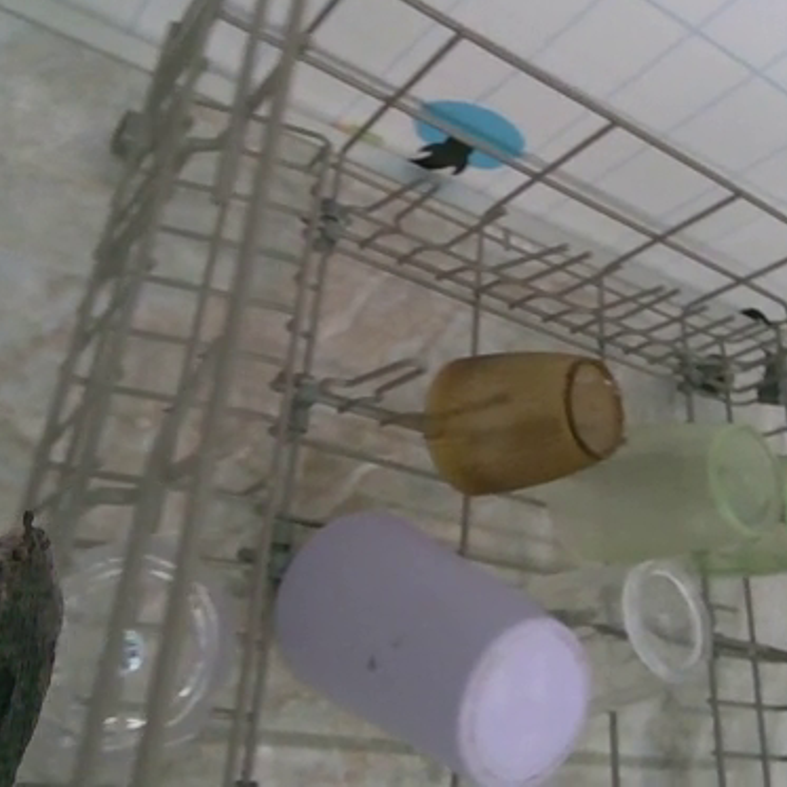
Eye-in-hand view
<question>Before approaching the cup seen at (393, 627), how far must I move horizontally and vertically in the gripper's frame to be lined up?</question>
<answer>Left by 2.2cm, down by 18.7cm</answer>
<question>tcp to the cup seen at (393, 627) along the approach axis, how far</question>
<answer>14.8cm</answer>
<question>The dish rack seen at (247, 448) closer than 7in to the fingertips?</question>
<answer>No</answer>
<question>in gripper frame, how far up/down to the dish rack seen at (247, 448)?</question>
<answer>Down by 20.3cm</answer>
